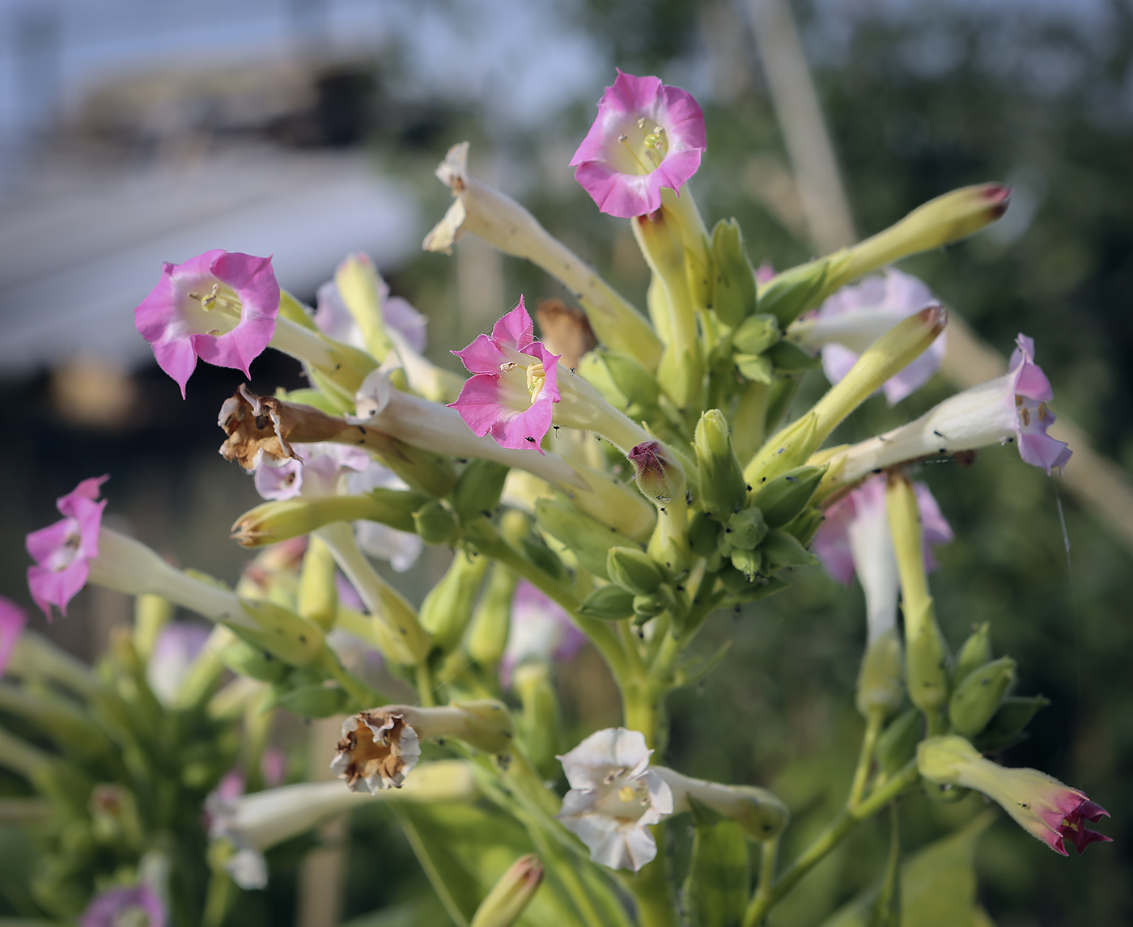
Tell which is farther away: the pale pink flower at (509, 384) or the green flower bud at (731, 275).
the green flower bud
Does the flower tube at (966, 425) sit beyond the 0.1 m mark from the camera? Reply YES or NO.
YES
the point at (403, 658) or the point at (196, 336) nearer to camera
the point at (196, 336)
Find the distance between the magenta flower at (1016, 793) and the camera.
approximately 0.261 m
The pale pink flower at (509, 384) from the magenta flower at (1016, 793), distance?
approximately 0.120 m
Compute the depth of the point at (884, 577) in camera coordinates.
approximately 0.318 m
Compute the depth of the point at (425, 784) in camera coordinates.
approximately 0.322 m
